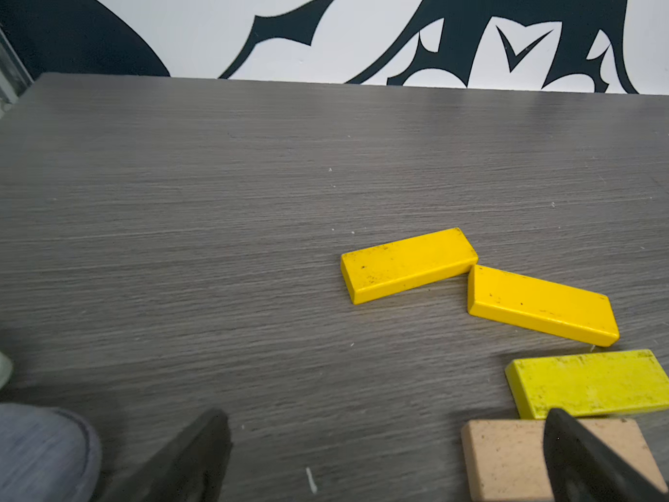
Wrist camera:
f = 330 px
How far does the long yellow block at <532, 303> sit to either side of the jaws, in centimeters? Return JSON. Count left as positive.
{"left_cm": -9.8}
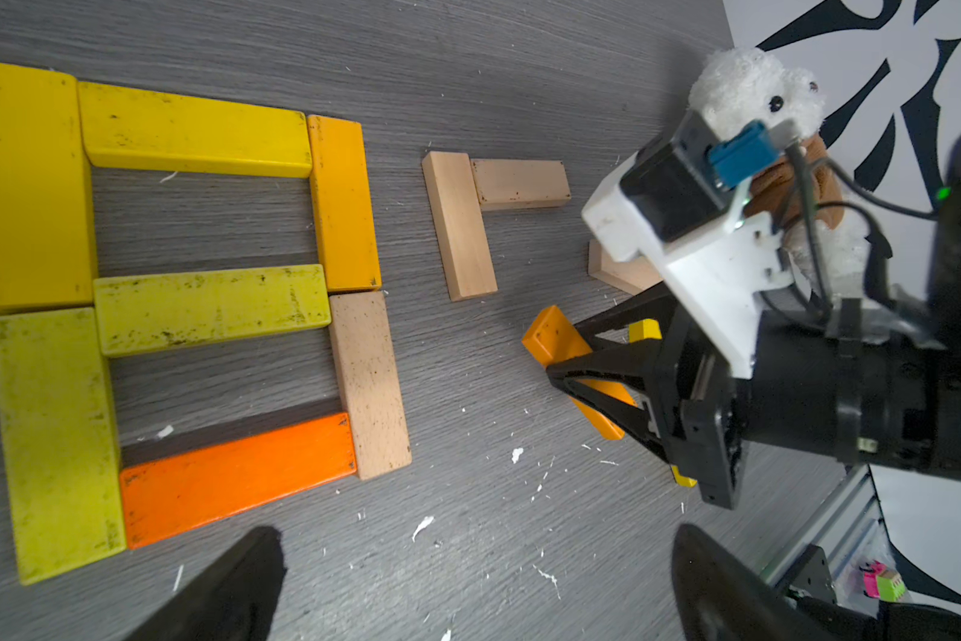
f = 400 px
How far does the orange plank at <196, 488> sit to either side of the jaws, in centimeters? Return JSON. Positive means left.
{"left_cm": 11.2}
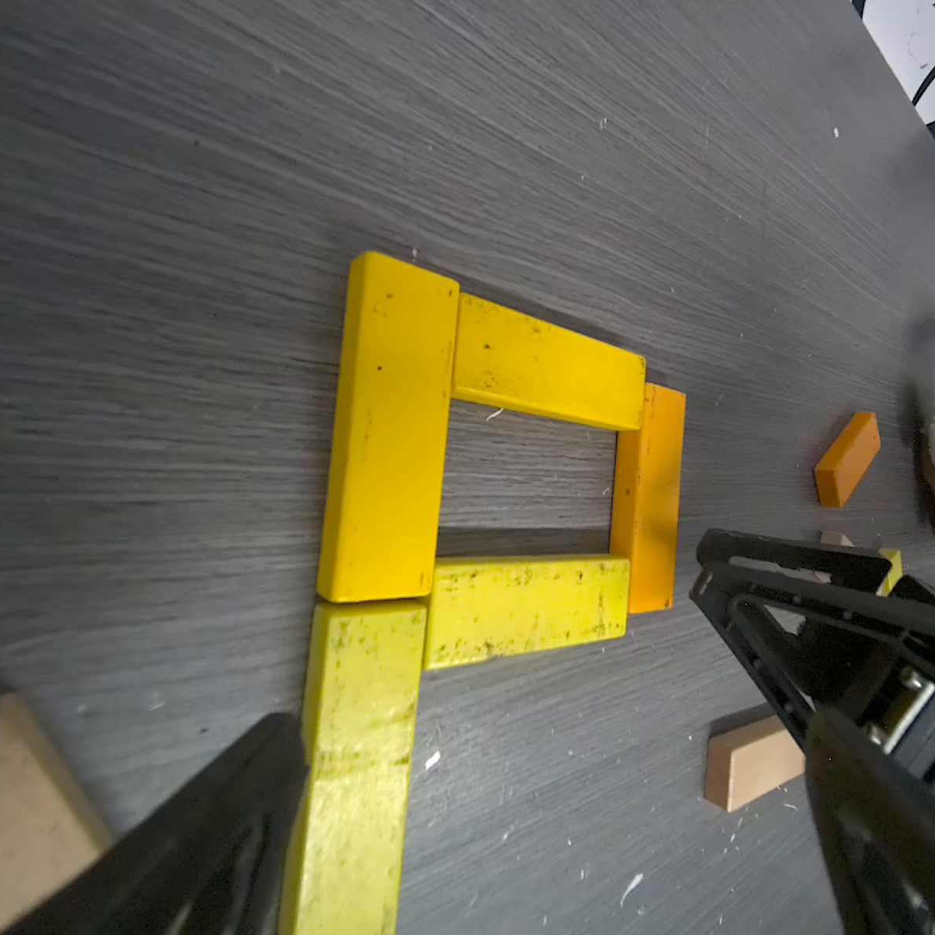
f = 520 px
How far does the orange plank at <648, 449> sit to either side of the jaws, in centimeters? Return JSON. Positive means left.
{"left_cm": -4.7}
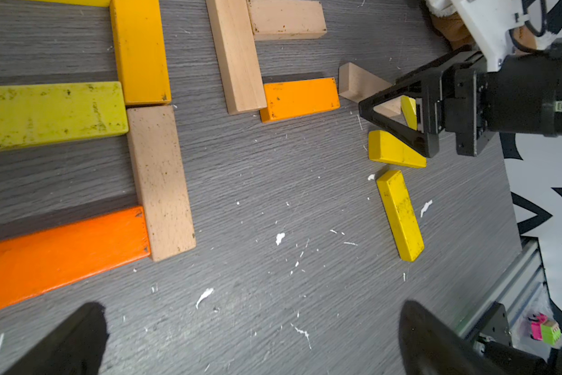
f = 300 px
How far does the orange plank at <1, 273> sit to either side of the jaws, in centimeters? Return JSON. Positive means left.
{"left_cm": 11.7}
